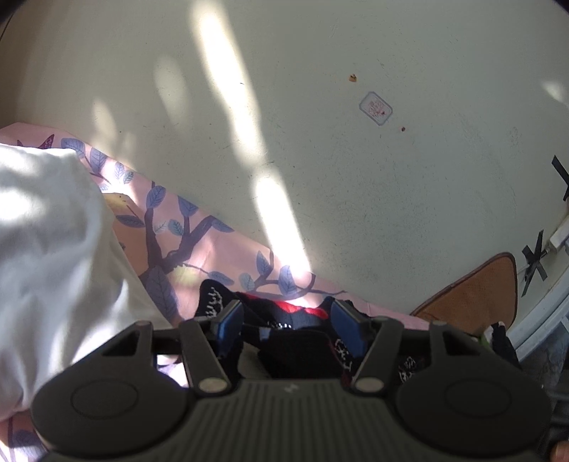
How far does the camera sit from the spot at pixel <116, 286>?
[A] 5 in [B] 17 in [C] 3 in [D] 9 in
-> A
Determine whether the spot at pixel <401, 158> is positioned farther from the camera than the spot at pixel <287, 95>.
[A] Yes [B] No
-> A
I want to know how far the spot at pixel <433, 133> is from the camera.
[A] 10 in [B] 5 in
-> A
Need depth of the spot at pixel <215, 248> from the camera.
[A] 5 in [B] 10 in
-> B
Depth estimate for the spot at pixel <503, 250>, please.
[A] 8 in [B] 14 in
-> B
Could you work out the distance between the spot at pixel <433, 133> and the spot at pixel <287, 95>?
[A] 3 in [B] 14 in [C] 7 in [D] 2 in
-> C
